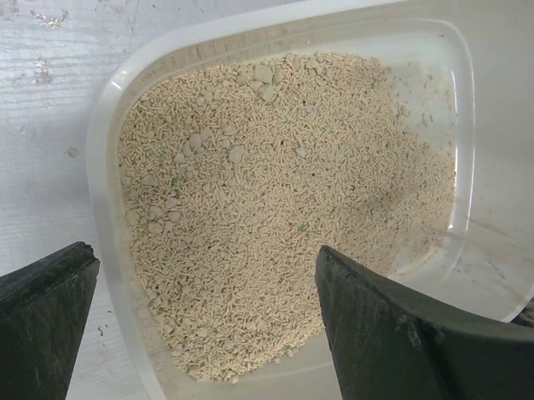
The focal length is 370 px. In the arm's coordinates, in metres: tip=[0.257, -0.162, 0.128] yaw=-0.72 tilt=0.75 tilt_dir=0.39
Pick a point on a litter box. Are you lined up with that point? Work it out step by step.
Litter box: pixel (479, 55)
Going straight down, the gripper lands at: (148, 201)
Offset right in the image ≈ 0.279 m
Offset up in the image ≈ 0.108 m
Image right, in the arm's axes = (cos(yaw), sin(yaw)) = (cos(-0.72), sin(-0.72)) = (0.752, -0.659)
Image up, in the arm's axes = (-sin(yaw), cos(yaw)) = (0.659, 0.752)
Move = offset right × image right + offset up × image up = 0.279 × (0.752, -0.659) + 0.108 × (0.659, 0.752) = (0.281, -0.103) m
Goal = tip + move = (0.257, -0.162) + (0.281, -0.103) = (0.538, -0.265) m
Distance to move = √(0.281² + (-0.103)²) = 0.299 m
Lined up (within 0.02 m)? 0.299 ≥ 0.02, so no
